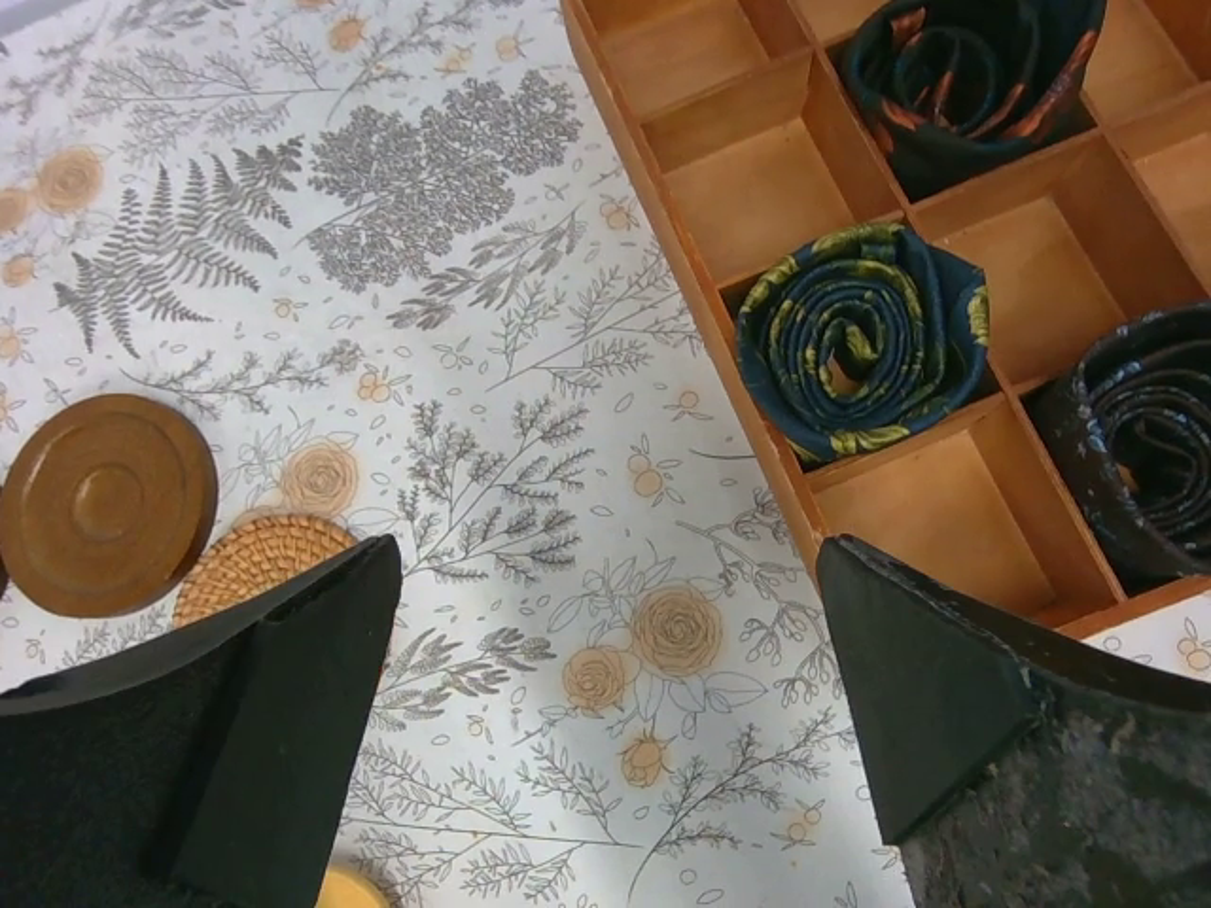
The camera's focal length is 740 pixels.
Tell me which of the tan woven coaster near (258, 557) and the flowered cloth near (863, 330) sits nearer to the lens.

The flowered cloth is closer.

Tell me how wide the flowered cloth near (863, 330) is. I need it in cm.

Roughly 9.0 centimeters.

